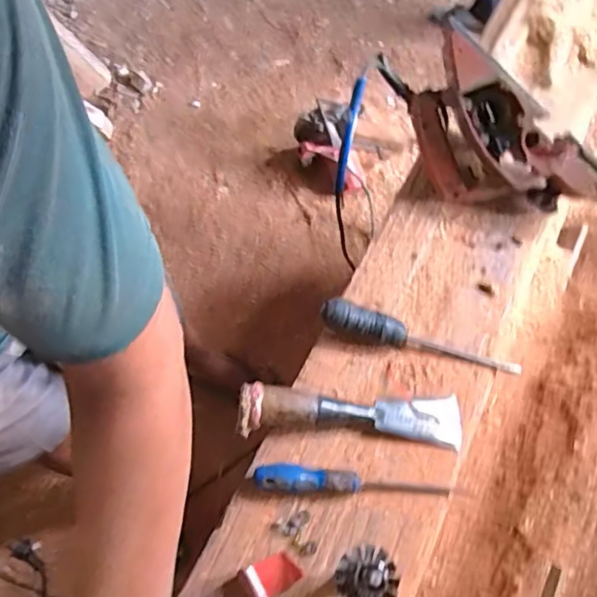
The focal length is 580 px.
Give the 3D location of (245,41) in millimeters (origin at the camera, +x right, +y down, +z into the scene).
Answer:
(-175, -849, 1926)

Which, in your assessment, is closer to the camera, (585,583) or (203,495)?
(585,583)

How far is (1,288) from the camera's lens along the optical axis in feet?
0.853

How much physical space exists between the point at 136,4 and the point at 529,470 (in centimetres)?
194.9

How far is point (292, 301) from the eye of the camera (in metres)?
1.452

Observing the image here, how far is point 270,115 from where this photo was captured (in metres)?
1.707

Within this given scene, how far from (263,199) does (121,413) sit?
128.3 cm

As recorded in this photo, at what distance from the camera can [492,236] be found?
2.453 ft

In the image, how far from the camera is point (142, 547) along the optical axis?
392 millimetres

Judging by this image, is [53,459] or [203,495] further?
[203,495]

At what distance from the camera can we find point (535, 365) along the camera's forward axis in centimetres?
86.8

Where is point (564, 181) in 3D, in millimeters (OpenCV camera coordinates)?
(323, -142, 708)

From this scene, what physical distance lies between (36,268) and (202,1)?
6.710ft

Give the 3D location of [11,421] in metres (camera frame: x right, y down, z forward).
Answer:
(-0.372, 0.160, 0.756)

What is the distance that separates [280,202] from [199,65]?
2.068 feet

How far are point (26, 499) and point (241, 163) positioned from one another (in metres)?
1.002

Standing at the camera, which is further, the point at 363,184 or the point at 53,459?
the point at 363,184

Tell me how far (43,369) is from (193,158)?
967mm

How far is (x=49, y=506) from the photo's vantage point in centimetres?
132.0

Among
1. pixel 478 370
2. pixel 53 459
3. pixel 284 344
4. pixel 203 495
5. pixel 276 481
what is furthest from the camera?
pixel 284 344

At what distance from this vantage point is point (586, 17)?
94.4 cm

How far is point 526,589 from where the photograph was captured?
0.693 m

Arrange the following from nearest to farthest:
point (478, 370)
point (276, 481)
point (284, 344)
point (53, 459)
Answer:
1. point (276, 481)
2. point (478, 370)
3. point (53, 459)
4. point (284, 344)
